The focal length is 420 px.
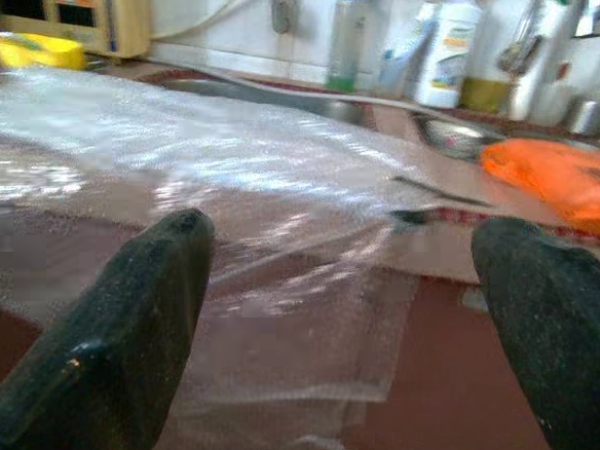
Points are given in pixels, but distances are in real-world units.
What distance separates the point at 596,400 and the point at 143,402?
0.069 metres

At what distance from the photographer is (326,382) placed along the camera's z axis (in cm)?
52.9

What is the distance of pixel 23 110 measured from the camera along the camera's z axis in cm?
41.8

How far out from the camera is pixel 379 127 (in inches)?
24.18

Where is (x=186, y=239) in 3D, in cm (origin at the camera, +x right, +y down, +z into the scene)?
(-2.2, 0.3, 8.3)

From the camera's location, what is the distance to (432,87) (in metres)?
0.767

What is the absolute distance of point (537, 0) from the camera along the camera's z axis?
0.694m

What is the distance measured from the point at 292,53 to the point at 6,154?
1.880 ft

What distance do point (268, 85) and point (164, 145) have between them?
45.3cm

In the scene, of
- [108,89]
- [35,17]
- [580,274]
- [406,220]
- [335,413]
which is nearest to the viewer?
[580,274]

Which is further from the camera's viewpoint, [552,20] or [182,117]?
[552,20]

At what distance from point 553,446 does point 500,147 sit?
1.724 feet

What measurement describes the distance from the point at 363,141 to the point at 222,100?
0.595 feet

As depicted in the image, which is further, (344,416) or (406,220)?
(344,416)

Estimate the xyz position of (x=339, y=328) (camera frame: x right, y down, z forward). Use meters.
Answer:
(0.045, 0.116, 0.469)

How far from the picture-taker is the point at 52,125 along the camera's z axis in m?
0.402

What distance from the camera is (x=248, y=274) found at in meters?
0.443

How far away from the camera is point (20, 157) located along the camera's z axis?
40.4cm

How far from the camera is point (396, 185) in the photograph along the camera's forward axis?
0.401 meters

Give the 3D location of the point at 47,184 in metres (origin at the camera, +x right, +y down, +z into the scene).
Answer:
(-0.249, -0.040, 0.414)

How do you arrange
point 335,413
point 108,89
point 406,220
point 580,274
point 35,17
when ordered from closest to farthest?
point 580,274
point 406,220
point 108,89
point 335,413
point 35,17

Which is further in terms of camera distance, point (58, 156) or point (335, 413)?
point (335, 413)

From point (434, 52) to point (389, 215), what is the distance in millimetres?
498
